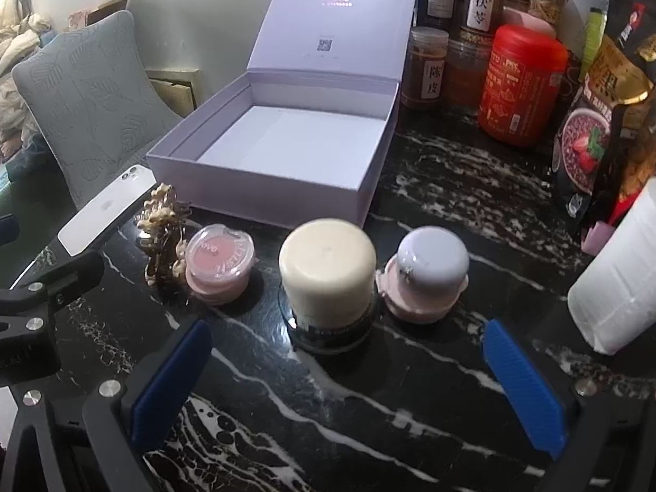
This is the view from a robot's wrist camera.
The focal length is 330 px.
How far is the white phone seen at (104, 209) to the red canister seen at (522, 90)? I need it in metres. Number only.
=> 0.523
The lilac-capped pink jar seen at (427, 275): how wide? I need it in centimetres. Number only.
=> 7.2
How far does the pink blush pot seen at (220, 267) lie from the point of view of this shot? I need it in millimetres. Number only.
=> 225
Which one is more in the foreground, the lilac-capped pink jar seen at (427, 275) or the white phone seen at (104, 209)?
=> lilac-capped pink jar
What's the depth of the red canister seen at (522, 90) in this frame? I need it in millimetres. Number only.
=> 337
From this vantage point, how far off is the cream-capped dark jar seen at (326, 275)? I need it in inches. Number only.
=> 6.5
